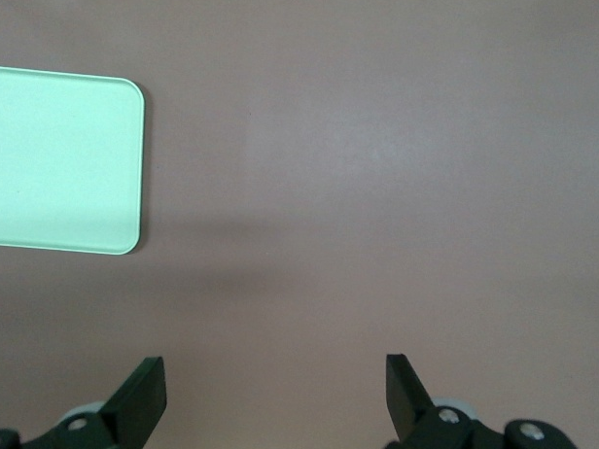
[request] Distance of the surface at (x=494, y=86) from the lens?
[reply] 0.565 metres.
[request] At what distance from the camera does the surface at (x=422, y=290) appear?
[reply] 0.603 metres.
[request] Distance, the surface at (x=222, y=148) to the surface at (x=361, y=176)?
[reply] 0.217 metres.
[request] If I'm looking through this camera, how far away is the surface at (x=588, y=314)?
[reply] 0.611 metres.
[request] please estimate depth for the surface at (x=361, y=176)
[reply] 0.581 metres.
[request] Say the depth of the surface at (x=222, y=148).
[reply] 0.574 metres.
[request] What distance separates the surface at (x=494, y=86) from the surface at (x=424, y=350)?
[reply] 0.430 metres.
